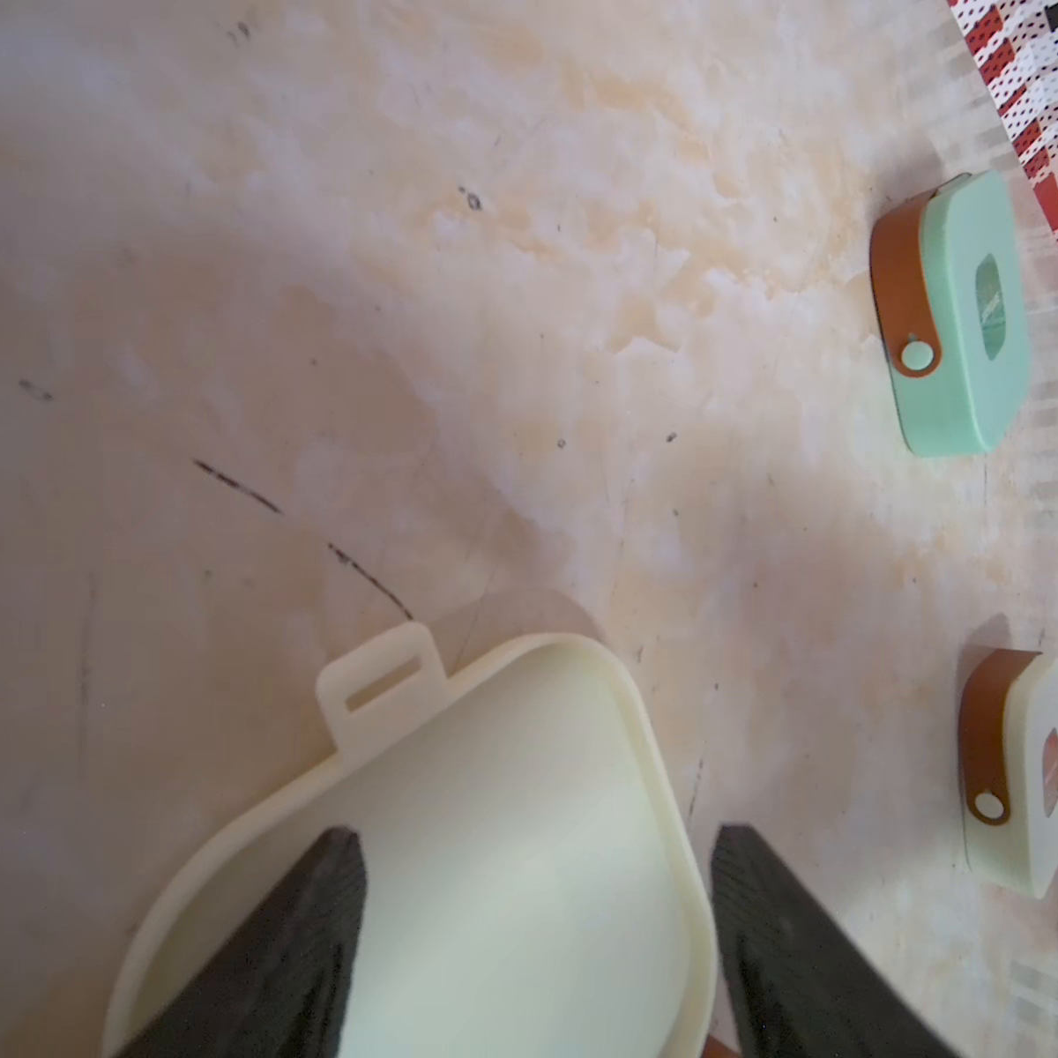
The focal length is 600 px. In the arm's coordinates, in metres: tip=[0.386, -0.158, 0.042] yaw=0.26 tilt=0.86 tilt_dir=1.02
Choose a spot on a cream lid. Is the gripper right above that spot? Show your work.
Cream lid: pixel (488, 733)
Where the gripper would land: (449, 811)
Offset right in the picture ≈ 0.008 m
Offset up in the picture ≈ 0.012 m
Picture right, in the arm's axes = (cos(yaw), sin(yaw)) = (cos(0.26), sin(0.26)) = (0.966, 0.257)
Picture up, in the arm's axes = (-sin(yaw), cos(yaw)) = (-0.257, 0.966)
Move = offset right * picture right + offset up * picture up = 0.008 * (0.966, 0.257) + 0.012 * (-0.257, 0.966) = (0.005, 0.014) m
Target = tip + move = (0.386, -0.158) + (0.005, 0.014) = (0.391, -0.144) m
Distance to move = sqrt(0.005^2 + 0.014^2) = 0.015 m
Lined up (within 0.02 m)? 0.015 < 0.02, so yes
